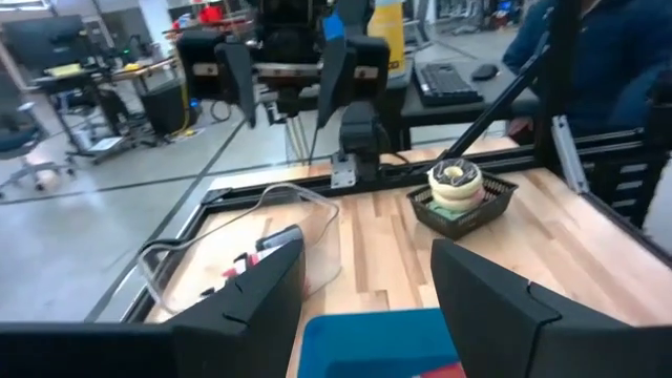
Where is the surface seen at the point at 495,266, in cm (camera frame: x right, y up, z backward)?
(3.9, -1.8, -8.5)

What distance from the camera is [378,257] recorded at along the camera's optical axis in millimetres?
541

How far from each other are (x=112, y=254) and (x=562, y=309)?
2708 millimetres

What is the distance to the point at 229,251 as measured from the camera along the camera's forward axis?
62.1 centimetres

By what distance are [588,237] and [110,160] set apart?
4.640m

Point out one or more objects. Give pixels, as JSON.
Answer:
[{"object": "small black mesh basket", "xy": [503, 196]}]

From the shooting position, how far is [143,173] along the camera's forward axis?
135.22 inches

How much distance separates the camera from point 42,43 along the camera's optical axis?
10.912 ft

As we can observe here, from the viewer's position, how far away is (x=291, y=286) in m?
0.084

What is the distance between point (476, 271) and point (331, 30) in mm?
281

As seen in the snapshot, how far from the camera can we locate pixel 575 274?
447 mm

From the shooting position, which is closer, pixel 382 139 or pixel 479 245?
pixel 479 245

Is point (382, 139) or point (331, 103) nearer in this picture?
point (331, 103)

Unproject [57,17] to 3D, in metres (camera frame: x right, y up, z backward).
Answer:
(-2.781, 1.725, -3.324)

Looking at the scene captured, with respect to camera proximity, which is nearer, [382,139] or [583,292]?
[583,292]

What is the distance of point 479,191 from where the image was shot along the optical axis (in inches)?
21.50

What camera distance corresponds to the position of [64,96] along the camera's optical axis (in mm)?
3648

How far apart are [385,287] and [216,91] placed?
337 millimetres
